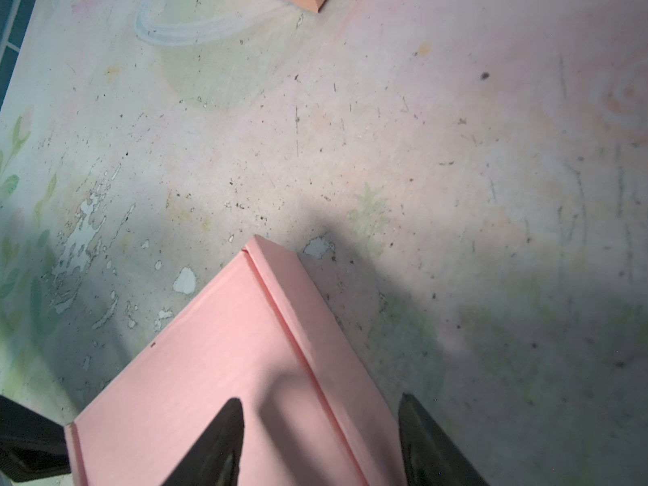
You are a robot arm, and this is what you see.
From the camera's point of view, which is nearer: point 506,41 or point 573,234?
point 573,234

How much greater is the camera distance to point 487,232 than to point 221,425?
~4.1 cm

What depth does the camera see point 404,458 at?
~8.4 cm

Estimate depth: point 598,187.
~10.5 cm

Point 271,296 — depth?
~10.9 cm

